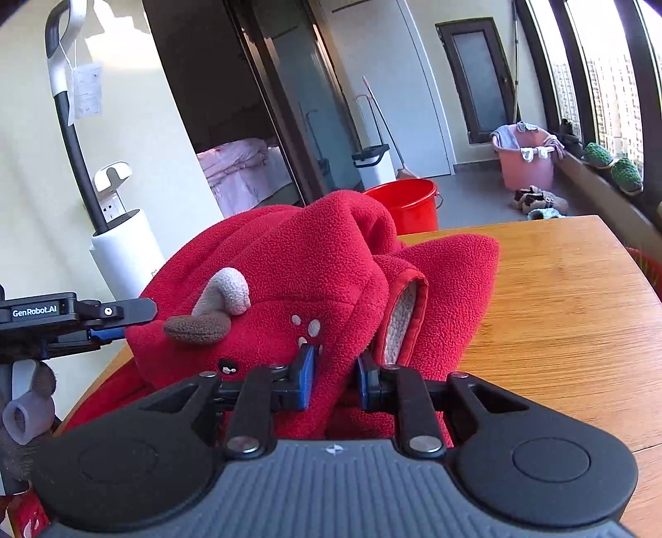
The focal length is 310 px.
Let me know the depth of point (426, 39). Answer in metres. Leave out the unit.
1.620

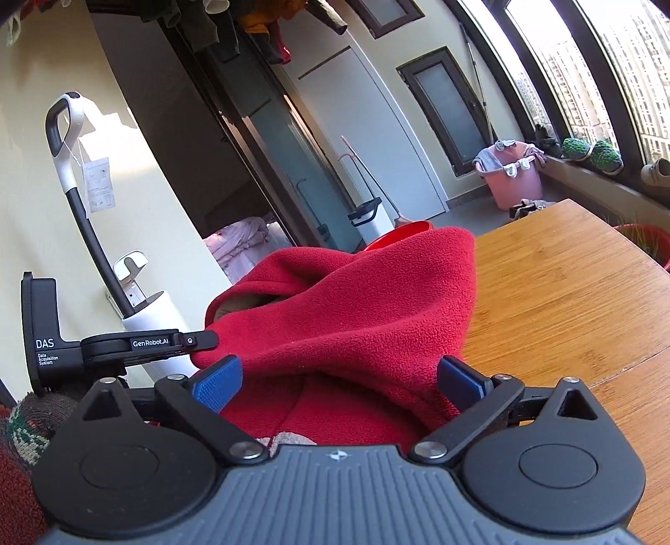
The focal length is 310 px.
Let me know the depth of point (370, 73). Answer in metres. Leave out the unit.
1.954

